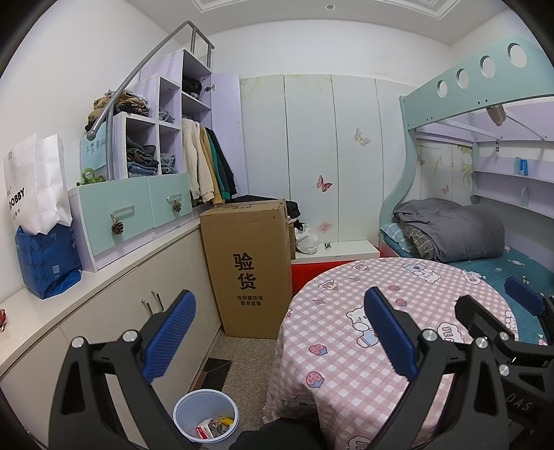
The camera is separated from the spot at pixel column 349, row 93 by 1.416 meters.
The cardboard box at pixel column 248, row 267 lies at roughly 1.106 meters from the camera.
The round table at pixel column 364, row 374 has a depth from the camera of 0.249 meters.
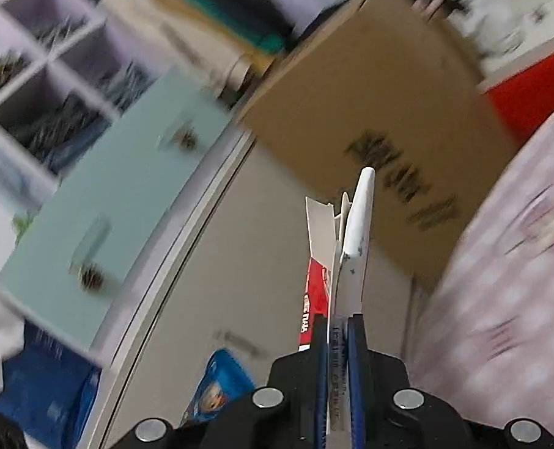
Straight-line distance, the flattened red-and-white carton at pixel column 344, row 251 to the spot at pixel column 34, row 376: 0.746 meters.
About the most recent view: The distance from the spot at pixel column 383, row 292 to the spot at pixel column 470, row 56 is 0.751 meters.
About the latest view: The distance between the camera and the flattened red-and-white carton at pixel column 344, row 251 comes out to 0.126 meters.
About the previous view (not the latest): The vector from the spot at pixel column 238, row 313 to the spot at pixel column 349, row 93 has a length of 1.822 meters.
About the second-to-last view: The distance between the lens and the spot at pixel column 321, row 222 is 1.729 meters.
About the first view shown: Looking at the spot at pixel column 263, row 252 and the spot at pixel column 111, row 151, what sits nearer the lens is the spot at pixel column 111, row 151.
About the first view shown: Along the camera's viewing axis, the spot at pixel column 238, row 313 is 1.197 meters out.
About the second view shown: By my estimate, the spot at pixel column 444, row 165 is 0.784 meters from the camera.
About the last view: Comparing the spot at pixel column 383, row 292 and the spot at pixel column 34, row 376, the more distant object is the spot at pixel column 383, row 292.
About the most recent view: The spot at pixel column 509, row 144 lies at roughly 0.839 meters from the camera.
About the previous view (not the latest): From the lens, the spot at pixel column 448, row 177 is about 1.476 meters away.
